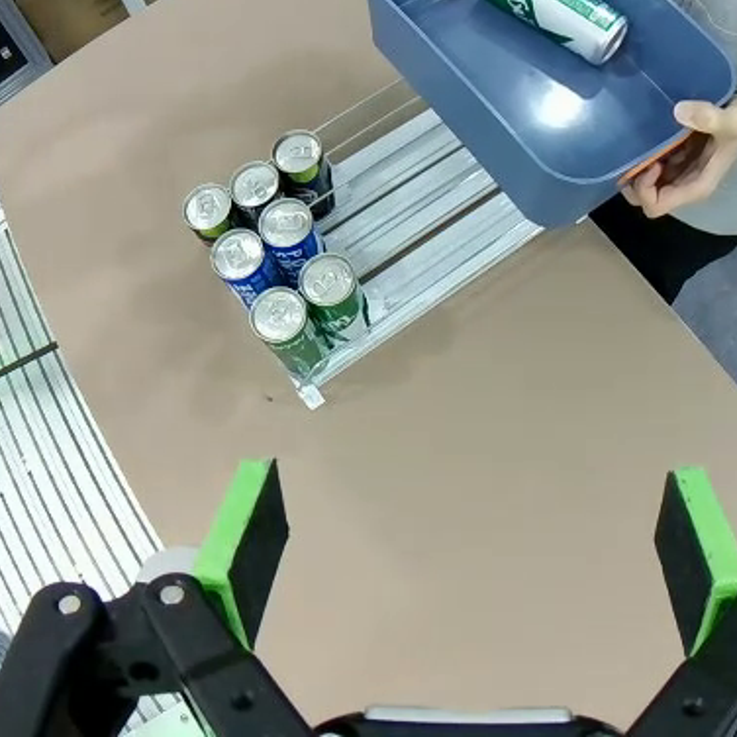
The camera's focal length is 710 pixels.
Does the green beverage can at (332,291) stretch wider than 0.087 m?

no

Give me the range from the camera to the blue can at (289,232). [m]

0.641 m

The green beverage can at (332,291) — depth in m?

0.621 m

